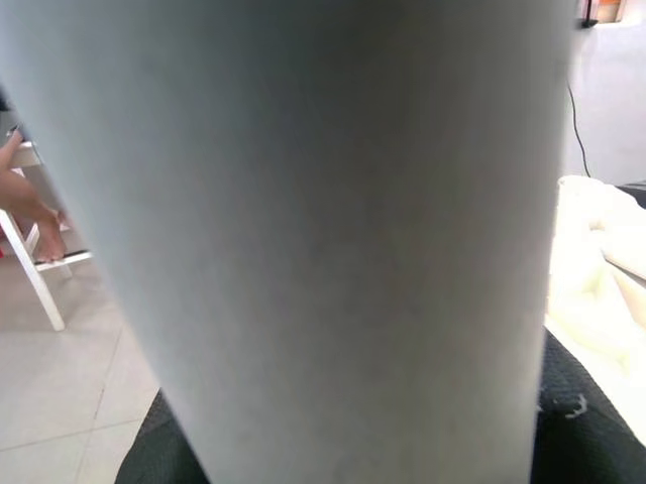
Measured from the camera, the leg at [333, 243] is 5.0 cm away.
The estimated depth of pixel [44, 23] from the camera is 4.4 cm.
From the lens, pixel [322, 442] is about 6.2 cm away.
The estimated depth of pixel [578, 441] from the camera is 6.1 cm.
